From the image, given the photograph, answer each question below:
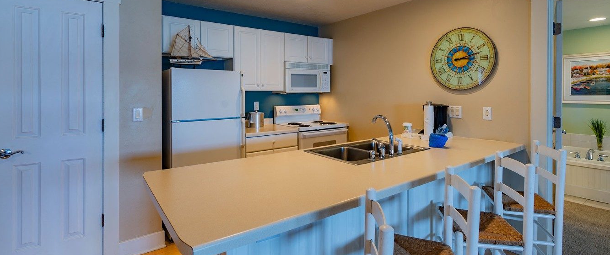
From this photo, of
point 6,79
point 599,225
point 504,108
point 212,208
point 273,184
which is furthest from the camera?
point 599,225

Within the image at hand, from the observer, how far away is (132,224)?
2.54 meters

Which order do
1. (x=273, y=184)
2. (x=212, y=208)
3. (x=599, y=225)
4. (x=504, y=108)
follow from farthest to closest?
1. (x=599, y=225)
2. (x=504, y=108)
3. (x=273, y=184)
4. (x=212, y=208)

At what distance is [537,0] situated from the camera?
222cm

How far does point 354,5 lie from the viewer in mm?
3333

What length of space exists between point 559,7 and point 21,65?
3.81m

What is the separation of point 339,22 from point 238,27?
1361 mm

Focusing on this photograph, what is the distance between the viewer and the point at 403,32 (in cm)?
320

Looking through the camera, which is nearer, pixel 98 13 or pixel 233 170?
pixel 233 170

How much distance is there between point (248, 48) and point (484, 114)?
2.40m

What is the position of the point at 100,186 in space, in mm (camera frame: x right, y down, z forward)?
(-1516, 438, 2398)

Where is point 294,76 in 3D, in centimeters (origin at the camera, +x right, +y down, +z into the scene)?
(-13, -63, 385)

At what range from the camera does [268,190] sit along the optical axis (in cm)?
130

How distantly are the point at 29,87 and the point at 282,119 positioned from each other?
96.1 inches

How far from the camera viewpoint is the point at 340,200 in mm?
1176

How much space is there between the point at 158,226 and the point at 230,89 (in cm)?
132

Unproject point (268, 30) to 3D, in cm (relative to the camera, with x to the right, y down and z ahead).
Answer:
(-42, -111, 361)

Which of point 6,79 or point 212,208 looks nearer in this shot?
point 212,208

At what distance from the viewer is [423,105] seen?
9.56 feet

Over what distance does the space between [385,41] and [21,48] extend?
306 cm

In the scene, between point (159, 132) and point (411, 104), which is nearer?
point (159, 132)

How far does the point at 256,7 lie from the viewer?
11.3ft

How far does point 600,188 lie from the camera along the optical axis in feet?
11.7
